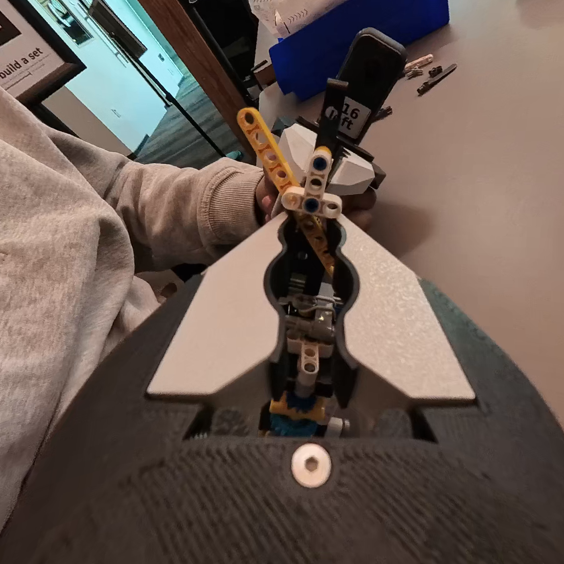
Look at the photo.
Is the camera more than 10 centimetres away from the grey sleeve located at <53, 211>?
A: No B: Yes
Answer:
B
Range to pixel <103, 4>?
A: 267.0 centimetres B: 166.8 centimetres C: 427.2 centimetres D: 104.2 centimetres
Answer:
B
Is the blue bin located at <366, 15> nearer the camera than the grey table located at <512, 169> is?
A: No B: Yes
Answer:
A
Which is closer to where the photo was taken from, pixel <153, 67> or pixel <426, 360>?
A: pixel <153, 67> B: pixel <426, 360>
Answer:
B
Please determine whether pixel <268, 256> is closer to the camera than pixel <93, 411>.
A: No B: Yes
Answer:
A
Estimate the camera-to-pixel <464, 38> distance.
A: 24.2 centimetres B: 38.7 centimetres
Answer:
B
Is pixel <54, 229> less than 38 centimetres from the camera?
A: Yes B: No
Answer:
A
